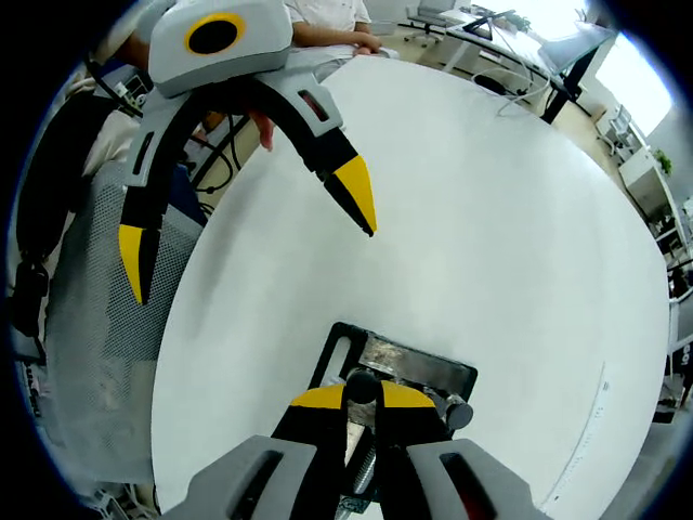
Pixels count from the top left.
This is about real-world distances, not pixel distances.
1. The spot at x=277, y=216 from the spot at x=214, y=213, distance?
Around 3.4 inches.
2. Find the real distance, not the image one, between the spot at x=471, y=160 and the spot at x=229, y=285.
Around 12.4 inches.
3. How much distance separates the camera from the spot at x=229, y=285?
Around 8.0 inches.
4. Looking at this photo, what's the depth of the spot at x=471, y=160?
Around 9.4 inches.
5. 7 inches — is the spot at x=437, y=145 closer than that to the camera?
No.
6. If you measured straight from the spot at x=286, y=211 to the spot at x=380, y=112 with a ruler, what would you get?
Around 7.9 inches.
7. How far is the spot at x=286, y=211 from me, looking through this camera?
Around 8.7 inches.
